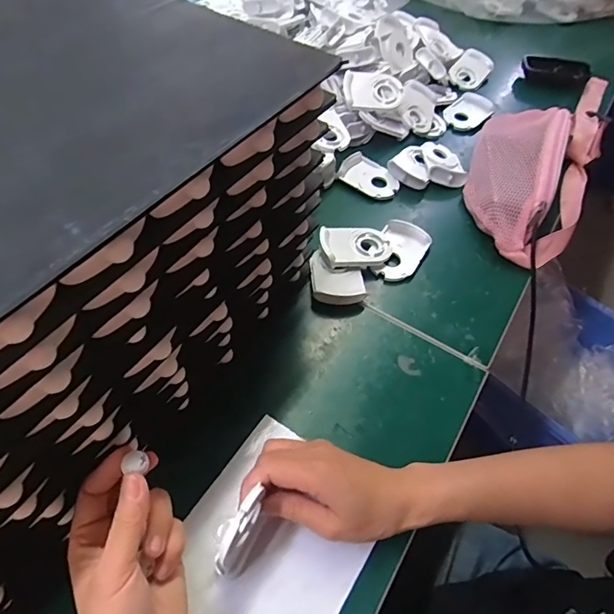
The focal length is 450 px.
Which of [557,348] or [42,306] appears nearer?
[42,306]

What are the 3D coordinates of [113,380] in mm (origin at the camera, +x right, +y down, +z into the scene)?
(-128, 49, 303)

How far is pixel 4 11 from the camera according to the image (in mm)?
340

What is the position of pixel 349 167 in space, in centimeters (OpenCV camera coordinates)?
(5.7, -18.8, 61.1)

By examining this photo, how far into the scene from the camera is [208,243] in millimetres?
309

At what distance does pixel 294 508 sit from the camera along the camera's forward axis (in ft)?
1.093

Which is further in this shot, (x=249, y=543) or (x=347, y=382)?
(x=347, y=382)

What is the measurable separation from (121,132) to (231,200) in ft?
0.266

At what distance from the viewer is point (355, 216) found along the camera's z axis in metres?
0.615

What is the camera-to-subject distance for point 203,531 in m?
0.367

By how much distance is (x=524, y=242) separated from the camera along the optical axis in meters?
0.528

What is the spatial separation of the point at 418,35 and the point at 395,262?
0.449 m

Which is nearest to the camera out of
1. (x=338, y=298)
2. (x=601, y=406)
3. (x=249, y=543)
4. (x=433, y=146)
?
(x=249, y=543)

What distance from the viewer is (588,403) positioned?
1.009 meters

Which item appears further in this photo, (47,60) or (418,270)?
(418,270)

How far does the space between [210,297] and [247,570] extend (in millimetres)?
213

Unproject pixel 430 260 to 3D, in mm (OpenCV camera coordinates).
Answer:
(147, -55, 538)

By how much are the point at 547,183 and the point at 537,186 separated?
1.3cm

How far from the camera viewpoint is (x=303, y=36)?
70.0 centimetres

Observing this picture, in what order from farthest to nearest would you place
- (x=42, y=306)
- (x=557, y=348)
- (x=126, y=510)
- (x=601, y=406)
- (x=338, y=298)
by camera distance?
(x=557, y=348)
(x=601, y=406)
(x=338, y=298)
(x=126, y=510)
(x=42, y=306)

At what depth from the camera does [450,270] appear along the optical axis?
0.538 meters

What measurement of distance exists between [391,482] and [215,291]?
7.91 inches

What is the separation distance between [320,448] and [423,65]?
63.3cm
